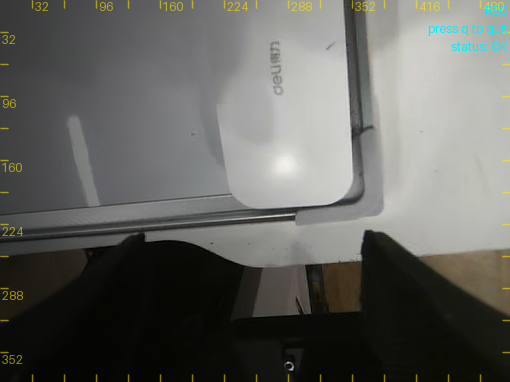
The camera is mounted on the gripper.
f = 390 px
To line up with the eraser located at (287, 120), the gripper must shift right.
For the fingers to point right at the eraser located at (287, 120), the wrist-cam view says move up.
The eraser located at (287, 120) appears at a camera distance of 0.179 m.
